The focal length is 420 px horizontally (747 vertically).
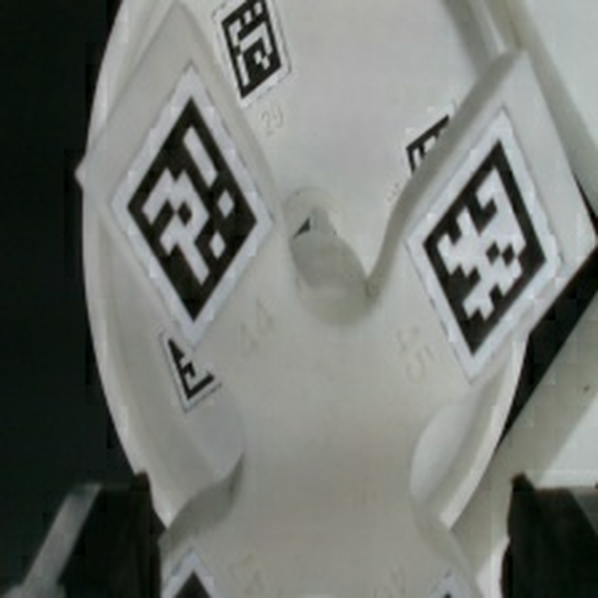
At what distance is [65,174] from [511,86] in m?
0.191

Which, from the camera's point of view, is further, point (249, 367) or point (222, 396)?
point (222, 396)

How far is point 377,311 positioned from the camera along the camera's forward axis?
0.308 feet

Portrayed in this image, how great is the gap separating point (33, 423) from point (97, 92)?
108 mm

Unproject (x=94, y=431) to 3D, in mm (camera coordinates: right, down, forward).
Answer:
(-108, 40, 220)

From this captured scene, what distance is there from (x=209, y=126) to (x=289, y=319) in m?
0.029

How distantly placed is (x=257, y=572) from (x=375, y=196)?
123 millimetres

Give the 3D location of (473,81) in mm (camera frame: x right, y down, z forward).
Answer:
(76, -53, 189)

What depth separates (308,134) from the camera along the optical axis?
0.194 m

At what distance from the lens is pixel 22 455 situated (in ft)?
0.725

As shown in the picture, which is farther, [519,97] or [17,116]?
[17,116]

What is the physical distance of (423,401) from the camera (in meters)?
0.097

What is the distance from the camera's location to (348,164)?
0.196m

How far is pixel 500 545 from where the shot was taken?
0.200m

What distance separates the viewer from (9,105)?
0.636 feet

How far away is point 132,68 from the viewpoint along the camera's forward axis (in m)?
0.176

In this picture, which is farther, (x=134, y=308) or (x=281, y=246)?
(x=134, y=308)

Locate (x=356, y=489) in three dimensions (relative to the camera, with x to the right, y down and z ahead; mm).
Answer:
(13, 26, 101)

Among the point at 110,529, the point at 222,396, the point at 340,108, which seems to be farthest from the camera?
the point at 222,396

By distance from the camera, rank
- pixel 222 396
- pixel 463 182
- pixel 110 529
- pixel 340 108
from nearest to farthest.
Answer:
pixel 110 529
pixel 463 182
pixel 340 108
pixel 222 396

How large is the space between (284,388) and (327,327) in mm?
13

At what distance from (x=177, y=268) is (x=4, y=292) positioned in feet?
0.544

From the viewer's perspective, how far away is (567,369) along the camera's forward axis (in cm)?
20.5
